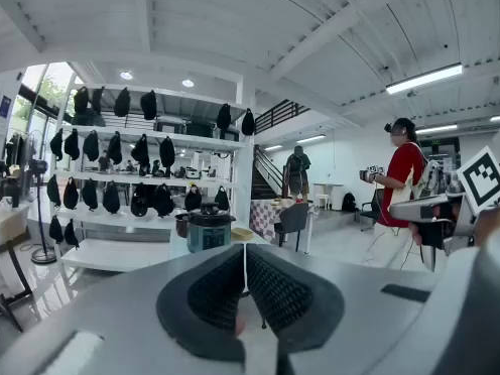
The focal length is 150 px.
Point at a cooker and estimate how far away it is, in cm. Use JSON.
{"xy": [209, 232], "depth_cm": 72.1}
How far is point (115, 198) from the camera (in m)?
1.05
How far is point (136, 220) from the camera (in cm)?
114.6
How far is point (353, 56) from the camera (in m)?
1.59
